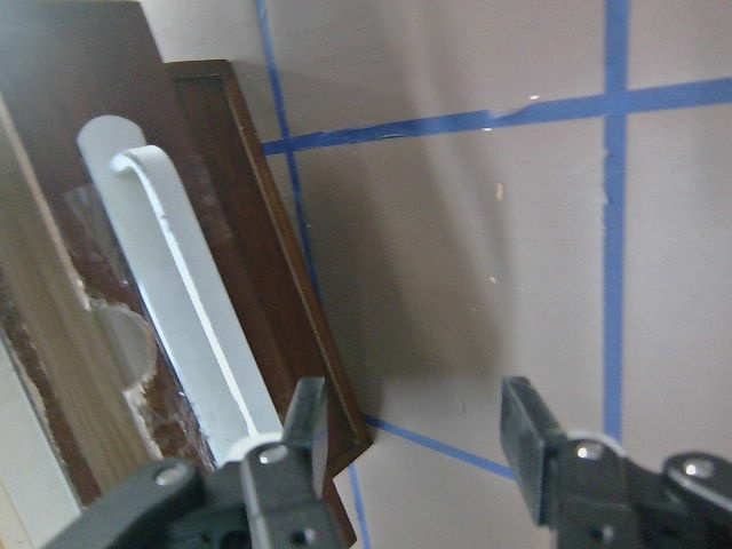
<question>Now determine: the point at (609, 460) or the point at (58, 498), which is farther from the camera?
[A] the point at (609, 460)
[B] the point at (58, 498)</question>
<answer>B</answer>
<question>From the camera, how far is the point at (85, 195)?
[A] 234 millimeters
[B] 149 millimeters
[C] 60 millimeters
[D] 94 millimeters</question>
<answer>A</answer>
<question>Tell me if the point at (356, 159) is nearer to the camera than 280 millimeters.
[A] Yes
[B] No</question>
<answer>B</answer>
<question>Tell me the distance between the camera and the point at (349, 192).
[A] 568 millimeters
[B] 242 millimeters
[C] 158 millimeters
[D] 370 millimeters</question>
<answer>D</answer>
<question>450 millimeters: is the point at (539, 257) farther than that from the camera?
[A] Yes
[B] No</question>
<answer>B</answer>
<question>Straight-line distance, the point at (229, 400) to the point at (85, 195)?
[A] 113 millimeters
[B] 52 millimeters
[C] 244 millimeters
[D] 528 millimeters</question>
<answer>A</answer>
